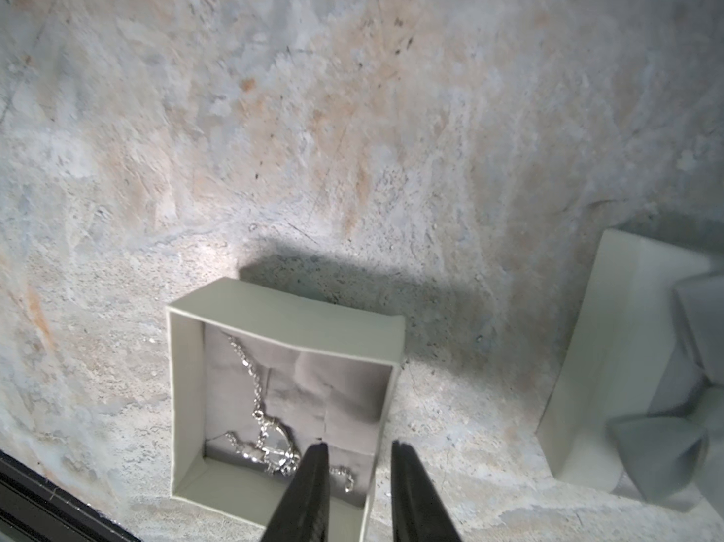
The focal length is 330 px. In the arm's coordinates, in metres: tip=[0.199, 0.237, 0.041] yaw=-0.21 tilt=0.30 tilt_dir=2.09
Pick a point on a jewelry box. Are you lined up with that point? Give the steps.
Jewelry box: at (282, 305)
Going straight down, the gripper lands at: (371, 398)
Gap right in the image ~ -0.034 m
Gap up in the image ~ 0.033 m
Image right, in the arm's axes = (cos(yaw), sin(yaw)) = (cos(-0.21), sin(-0.21)) = (0.978, -0.208)
Image up, in the arm's axes = (-sin(yaw), cos(yaw)) = (0.208, 0.978)
Move = gap right * image right + gap up * image up = -0.034 * (0.978, -0.208) + 0.033 * (0.208, 0.978) = (-0.026, 0.039) m
Target = tip + move = (0.199, 0.237) + (-0.026, 0.039) = (0.173, 0.276) m
Length of the move = sqrt((-0.026)**2 + 0.039**2) = 0.047 m
Lined up (within 0.02 m)? 0.047 >= 0.02, so no
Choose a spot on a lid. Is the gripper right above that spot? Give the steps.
Lid: at (638, 371)
Going straight down, the gripper lands at: (371, 398)
Gap right in the image ~ 0.075 m
Gap up in the image ~ 0.027 m
Image right, in the arm's axes = (cos(yaw), sin(yaw)) = (cos(-0.21), sin(-0.21)) = (0.978, -0.208)
Image up, in the arm's axes = (-sin(yaw), cos(yaw)) = (0.208, 0.978)
Move = gap right * image right + gap up * image up = 0.075 * (0.978, -0.208) + 0.027 * (0.208, 0.978) = (0.079, 0.011) m
Target = tip + move = (0.199, 0.237) + (0.079, 0.011) = (0.278, 0.248) m
Length of the move = sqrt(0.079**2 + 0.011**2) = 0.080 m
Lined up (within 0.02 m)? 0.080 >= 0.02, so no
